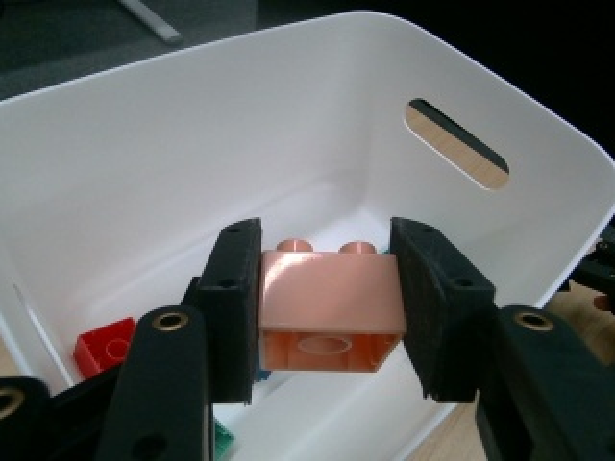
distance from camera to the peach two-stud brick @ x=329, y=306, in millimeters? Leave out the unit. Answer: 94
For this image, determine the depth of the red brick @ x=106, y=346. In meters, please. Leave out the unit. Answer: 0.216
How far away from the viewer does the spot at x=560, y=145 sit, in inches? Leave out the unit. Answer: 9.1
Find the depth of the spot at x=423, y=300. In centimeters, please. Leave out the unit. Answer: 8.4
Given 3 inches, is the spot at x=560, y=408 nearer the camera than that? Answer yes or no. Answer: Yes.
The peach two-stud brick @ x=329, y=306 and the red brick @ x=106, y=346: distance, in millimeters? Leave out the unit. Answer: 172
